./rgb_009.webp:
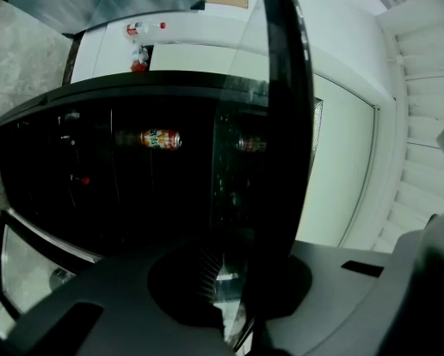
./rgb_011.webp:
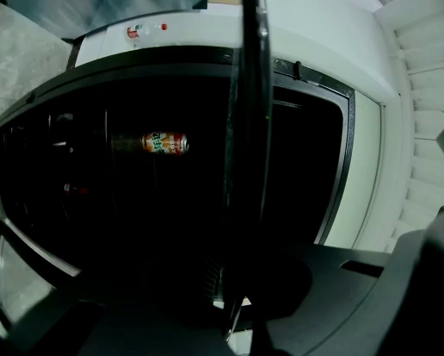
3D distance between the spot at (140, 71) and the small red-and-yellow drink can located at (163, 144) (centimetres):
21.3
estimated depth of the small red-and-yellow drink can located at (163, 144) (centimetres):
28.9
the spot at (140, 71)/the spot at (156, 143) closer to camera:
spot at (140, 71)
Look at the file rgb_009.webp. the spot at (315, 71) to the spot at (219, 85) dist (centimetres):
94.4
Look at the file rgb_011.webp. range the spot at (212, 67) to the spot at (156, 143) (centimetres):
24.6
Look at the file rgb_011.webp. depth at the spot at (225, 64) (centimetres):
9.3
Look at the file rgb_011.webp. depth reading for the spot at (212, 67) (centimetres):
9.3
